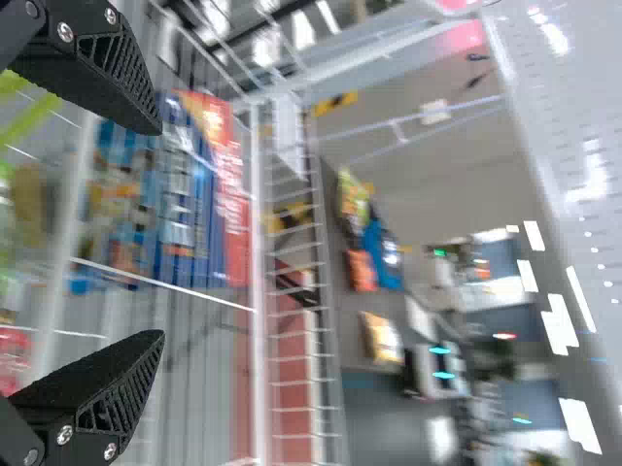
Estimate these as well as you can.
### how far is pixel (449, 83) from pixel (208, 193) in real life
5.5 feet

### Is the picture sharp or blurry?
Much of the picture is blurry, while the gripper fingers look fairly sharp.

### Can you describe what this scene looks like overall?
The view is tilted and shows white wire shelving or baskets holding colorful packages, with a dark gripper finger at the upper left and another at the lower left. Beyond the wire rack there are more bright packages on a grey surface. A cluttered indoor space with bright lights or windows can be seen in the background.

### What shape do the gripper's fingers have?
Tapered, roughly triangular wedges

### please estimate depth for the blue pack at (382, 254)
5.5 feet

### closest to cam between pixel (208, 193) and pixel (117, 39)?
Pixel (117, 39)

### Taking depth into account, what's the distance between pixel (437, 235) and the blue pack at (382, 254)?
2.4 feet

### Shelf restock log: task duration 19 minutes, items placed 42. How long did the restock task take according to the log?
The restock task took 19 minutes.

